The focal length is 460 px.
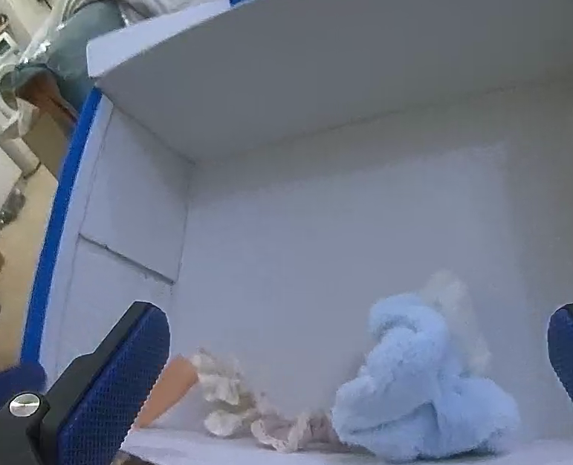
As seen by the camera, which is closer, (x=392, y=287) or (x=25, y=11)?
(x=392, y=287)

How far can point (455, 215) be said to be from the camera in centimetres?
25.5

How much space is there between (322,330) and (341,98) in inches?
6.03

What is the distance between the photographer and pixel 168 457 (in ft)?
0.568

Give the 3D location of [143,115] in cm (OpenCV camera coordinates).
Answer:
(-11.4, -8.8, 33.8)

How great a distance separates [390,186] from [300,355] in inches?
4.77

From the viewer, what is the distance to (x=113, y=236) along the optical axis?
0.309 m

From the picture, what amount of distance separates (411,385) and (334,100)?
0.210m

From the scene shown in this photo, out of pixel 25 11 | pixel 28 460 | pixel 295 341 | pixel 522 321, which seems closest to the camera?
pixel 28 460

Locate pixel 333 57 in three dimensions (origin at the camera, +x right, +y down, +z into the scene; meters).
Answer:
(0.027, -0.107, 0.266)

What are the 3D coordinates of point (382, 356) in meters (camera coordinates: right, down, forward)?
(0.033, 0.044, 0.156)

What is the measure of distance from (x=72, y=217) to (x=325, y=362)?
185 millimetres

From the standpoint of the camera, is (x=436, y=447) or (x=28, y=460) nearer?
(x=28, y=460)

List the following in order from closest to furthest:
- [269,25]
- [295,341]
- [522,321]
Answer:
[522,321] < [269,25] < [295,341]

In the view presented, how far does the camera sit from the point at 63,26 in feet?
1.924

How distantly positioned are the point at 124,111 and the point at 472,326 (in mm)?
285

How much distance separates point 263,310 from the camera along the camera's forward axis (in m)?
0.303

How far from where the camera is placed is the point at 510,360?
0.685ft

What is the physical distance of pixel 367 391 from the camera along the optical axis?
155 millimetres

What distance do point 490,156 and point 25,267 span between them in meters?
2.098

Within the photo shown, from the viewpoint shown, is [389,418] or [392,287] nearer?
[389,418]

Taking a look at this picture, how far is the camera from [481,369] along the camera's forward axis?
0.211 m

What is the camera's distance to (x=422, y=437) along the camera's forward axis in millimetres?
159
